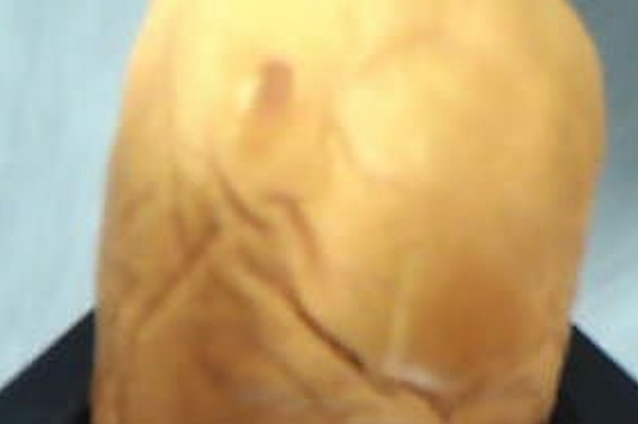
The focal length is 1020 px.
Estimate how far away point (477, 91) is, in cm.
8.9
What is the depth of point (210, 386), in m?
0.088
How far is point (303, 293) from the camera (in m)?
0.086
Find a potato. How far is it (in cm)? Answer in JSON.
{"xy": [355, 164], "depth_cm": 8.6}
